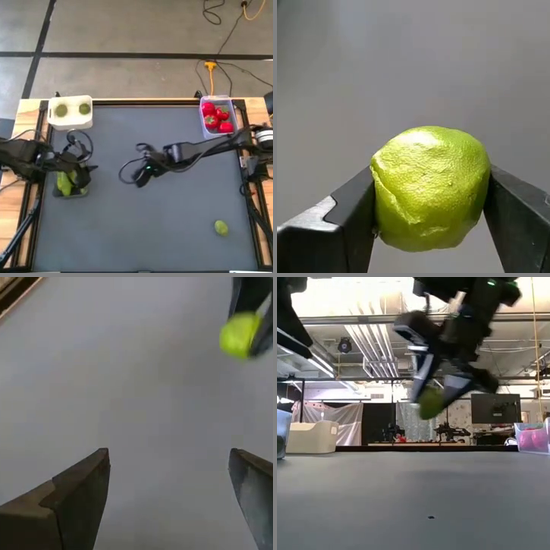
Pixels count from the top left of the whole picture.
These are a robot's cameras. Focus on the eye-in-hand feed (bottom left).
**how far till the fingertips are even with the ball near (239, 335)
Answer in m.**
0.151

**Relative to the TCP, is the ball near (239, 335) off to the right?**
Yep.

